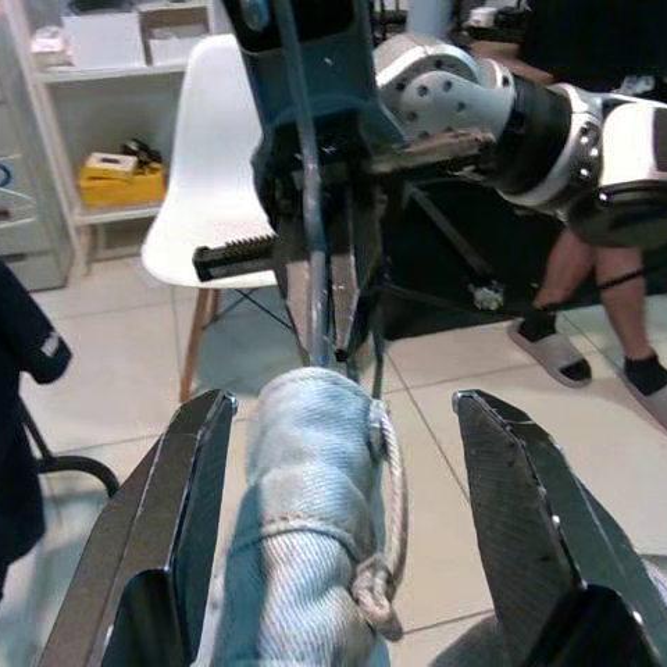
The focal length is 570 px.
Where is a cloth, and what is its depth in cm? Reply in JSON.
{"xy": [305, 528], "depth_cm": 10.0}
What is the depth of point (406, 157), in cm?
21.4
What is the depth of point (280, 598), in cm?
9.3
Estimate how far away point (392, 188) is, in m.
0.214
